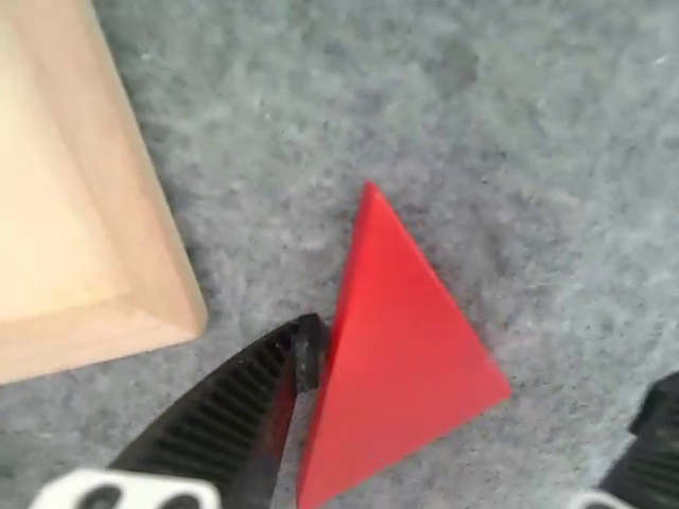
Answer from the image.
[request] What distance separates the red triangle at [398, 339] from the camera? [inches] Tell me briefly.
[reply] That's 4.4 inches.
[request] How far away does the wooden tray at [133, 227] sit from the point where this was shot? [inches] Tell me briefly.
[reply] The camera is 3.6 inches from the wooden tray at [133, 227].
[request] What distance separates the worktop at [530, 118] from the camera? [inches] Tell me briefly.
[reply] Around 3.9 inches.
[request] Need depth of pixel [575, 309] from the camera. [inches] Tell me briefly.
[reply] Depth: 4.9 inches.
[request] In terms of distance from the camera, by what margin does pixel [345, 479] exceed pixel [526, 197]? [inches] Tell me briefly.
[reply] By about 0.9 inches.
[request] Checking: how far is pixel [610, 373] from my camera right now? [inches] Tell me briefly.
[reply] I'd estimate 5.4 inches.
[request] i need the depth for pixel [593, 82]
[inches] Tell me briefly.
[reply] About 3.9 inches from the camera.
